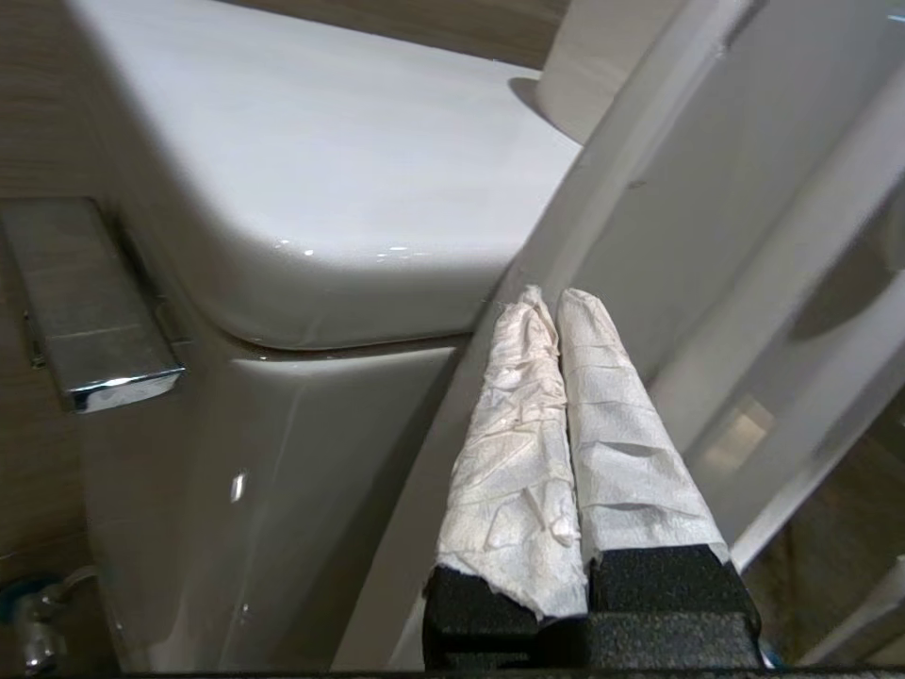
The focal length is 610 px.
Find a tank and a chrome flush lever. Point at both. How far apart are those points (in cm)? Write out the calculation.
Tank: at (314, 189), depth ≈ 15.3 cm
Chrome flush lever: at (87, 303), depth ≈ 15.3 cm
Gap in the image plane ≈ 6.5 cm
Depth gap = 15.3 - 15.3 = 0.0 cm
Distance = √(gap in the image plane² + depth gap²) = √(6.5² + 0.0²) = 6.5 cm
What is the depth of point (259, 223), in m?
0.134
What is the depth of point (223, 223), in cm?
13.3
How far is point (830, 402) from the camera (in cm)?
14.4
